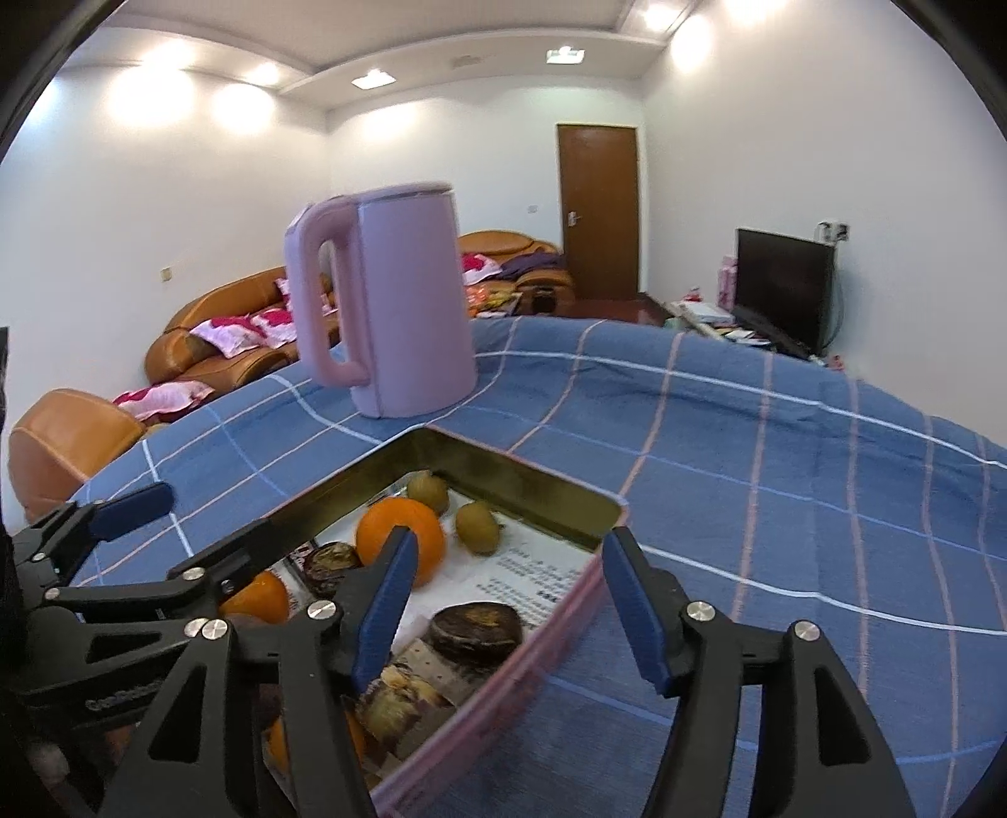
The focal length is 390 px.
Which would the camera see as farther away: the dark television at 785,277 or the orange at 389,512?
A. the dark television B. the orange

A. the dark television

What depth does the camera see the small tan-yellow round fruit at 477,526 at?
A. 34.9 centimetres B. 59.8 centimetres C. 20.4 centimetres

C. 20.4 centimetres

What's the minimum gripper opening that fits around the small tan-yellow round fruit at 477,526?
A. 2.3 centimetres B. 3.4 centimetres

A. 2.3 centimetres

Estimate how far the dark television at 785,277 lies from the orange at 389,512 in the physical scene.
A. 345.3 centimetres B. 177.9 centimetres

B. 177.9 centimetres

